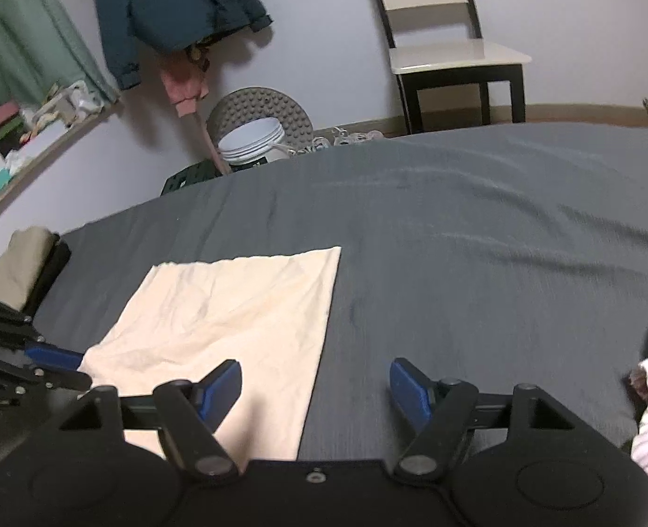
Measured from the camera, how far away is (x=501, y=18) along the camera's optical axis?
0.99 m

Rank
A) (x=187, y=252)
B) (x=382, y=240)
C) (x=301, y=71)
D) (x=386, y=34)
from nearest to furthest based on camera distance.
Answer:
(x=382, y=240), (x=187, y=252), (x=386, y=34), (x=301, y=71)

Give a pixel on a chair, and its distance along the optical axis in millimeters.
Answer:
(447,48), 967 millimeters

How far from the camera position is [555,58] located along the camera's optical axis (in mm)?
1042

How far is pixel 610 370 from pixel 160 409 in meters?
0.22

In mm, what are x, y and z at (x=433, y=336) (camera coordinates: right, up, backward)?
(66, -43, -199)

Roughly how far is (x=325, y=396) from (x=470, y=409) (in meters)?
0.13

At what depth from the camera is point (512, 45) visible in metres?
1.06

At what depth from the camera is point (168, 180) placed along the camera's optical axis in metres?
1.23

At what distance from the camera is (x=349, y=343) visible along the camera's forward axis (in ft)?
0.70

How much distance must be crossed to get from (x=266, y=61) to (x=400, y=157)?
49.43 inches

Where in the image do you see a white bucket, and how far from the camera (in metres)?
(252, 144), 1.167 metres

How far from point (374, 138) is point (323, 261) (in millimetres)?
1230

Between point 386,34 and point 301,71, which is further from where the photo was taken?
point 301,71

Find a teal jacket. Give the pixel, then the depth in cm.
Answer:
[170, 10], 82.0 cm

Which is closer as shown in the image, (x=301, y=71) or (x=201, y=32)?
(x=201, y=32)

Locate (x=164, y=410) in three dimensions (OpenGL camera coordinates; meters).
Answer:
(-0.039, -0.035, -0.073)

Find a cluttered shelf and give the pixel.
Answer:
[6,155]

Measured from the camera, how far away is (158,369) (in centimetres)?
23.2

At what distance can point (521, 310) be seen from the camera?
19.1 centimetres

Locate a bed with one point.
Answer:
[475,202]

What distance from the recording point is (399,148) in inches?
14.01
